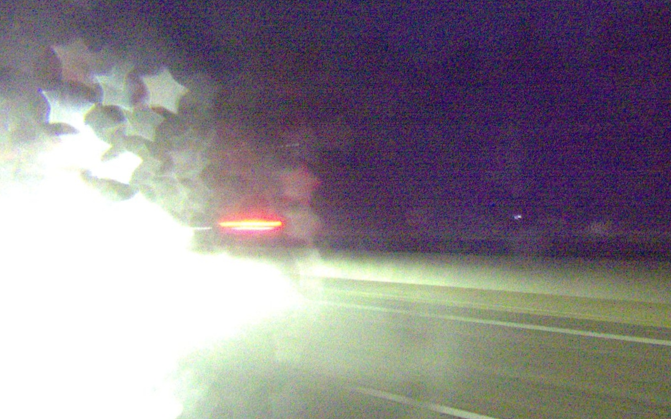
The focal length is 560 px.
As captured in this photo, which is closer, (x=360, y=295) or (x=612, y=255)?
(x=612, y=255)

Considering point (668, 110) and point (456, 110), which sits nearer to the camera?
point (668, 110)

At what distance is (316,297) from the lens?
1215 centimetres

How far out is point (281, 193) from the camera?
37577 mm

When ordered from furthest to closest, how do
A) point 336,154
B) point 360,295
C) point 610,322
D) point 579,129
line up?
point 336,154, point 579,129, point 360,295, point 610,322

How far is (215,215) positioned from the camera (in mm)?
41194

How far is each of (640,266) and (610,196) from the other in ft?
83.1

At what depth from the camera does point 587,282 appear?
873cm

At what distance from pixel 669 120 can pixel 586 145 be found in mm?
6520

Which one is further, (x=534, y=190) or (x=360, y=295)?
(x=534, y=190)

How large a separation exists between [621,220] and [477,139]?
9020mm

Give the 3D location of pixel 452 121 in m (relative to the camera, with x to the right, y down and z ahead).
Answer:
(7.56, -5.54, 36.06)

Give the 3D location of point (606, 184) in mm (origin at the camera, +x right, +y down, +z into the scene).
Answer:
(15278, -1361, 31493)

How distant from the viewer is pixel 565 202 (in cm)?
3220

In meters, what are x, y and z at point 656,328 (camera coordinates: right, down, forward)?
(4.52, 1.63, 7.86)

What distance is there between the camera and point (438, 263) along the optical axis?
34.4 feet

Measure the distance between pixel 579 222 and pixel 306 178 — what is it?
17.0 m

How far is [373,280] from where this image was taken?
11.5m

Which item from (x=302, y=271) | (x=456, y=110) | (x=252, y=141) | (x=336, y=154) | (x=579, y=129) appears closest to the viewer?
(x=302, y=271)

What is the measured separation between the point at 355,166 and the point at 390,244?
97.2 feet

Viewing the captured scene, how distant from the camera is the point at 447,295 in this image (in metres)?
10.2

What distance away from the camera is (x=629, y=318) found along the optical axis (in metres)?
8.17

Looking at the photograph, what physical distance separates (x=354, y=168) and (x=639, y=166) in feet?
63.2
